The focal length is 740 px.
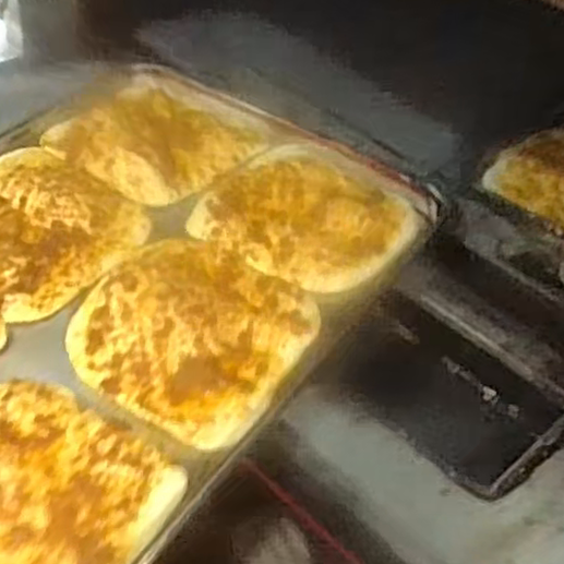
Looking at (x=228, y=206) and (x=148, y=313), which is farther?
(x=228, y=206)

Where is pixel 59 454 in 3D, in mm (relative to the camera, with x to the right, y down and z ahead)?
(-155, 119, 491)

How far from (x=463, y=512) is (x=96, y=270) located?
14.21 inches

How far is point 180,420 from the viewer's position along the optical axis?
52.9 centimetres

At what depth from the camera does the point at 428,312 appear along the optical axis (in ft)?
2.193

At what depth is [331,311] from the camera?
25.46 inches

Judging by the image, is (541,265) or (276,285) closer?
(276,285)

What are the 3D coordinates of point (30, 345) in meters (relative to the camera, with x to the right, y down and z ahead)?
(-0.200, 0.050, 0.571)

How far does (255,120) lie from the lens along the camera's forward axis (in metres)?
0.838

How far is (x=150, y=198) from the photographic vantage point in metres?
0.715

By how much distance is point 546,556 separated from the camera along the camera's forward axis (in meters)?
0.498

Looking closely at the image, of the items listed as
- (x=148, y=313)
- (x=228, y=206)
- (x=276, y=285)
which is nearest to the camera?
(x=148, y=313)

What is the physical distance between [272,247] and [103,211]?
15.9 cm

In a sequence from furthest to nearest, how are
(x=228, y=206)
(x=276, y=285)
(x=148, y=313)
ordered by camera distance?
(x=228, y=206) > (x=276, y=285) > (x=148, y=313)

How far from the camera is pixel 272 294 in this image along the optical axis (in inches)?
25.12

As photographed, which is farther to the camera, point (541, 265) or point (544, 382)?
point (541, 265)

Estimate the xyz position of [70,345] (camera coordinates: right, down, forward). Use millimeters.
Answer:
(-167, 50, 572)

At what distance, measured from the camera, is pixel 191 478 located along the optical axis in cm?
50.2

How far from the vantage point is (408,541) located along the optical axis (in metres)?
0.491

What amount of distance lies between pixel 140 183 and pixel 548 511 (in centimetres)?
45.5

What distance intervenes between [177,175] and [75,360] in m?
0.263

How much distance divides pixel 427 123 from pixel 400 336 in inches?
12.38

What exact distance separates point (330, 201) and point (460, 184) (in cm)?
13.8
